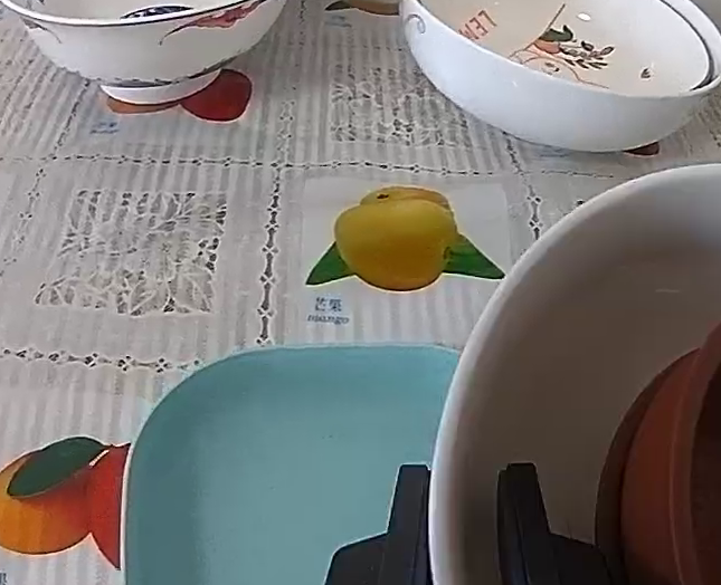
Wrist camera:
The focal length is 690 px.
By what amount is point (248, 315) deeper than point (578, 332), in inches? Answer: My estimate is 6.8 in.
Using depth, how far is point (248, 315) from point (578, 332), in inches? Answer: Roughly 7.5 in.
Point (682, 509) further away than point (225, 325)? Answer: no
